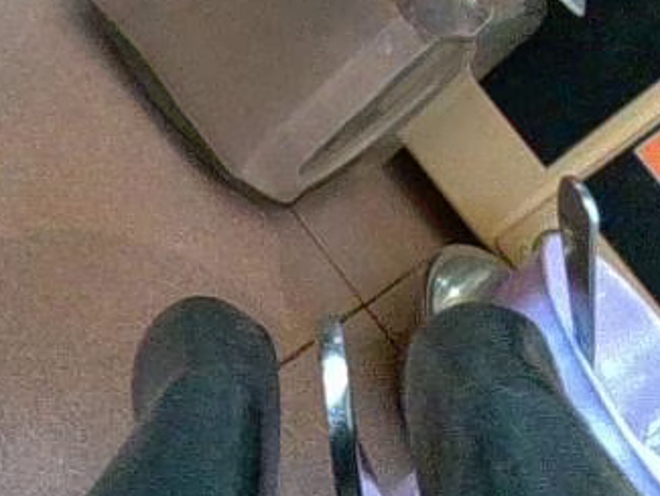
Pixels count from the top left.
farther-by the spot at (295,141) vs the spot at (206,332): 6.8 inches
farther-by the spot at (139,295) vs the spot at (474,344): 5.2 inches
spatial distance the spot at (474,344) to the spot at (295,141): 7.2 inches
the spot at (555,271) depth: 11.6 inches
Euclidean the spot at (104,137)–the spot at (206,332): 7.1 inches
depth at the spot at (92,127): 10.3 inches
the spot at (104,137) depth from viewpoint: 10.3 inches
